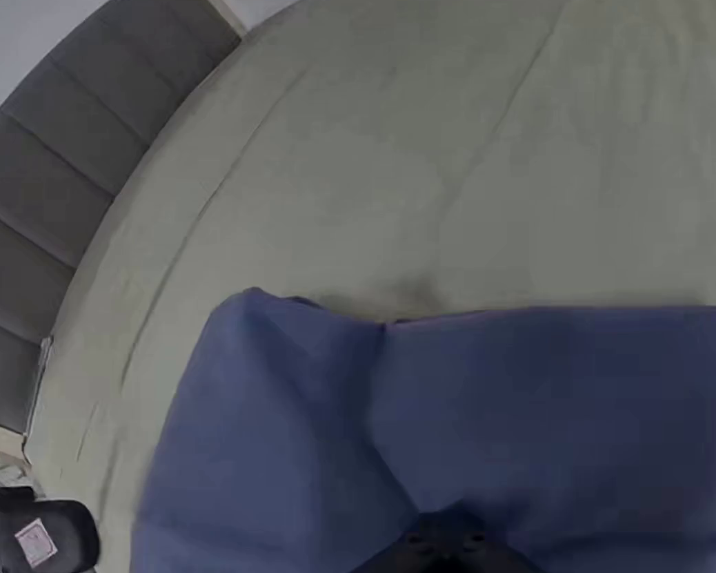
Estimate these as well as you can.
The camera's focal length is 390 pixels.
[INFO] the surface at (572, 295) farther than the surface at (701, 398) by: 4.2 cm
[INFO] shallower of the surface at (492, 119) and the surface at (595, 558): the surface at (595, 558)
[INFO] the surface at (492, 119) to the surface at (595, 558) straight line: 20.8 cm
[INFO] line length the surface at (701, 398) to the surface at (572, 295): 5.8 cm
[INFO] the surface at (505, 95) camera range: 20.3 cm
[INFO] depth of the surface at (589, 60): 18.6 cm
